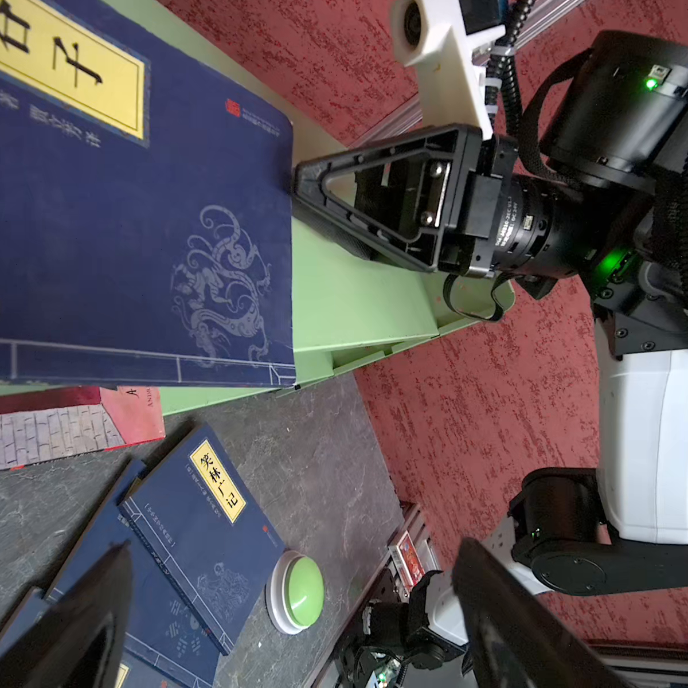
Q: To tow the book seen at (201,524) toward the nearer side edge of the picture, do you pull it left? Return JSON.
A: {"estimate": "yes"}
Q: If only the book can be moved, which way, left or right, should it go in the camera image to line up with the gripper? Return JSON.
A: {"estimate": "right"}
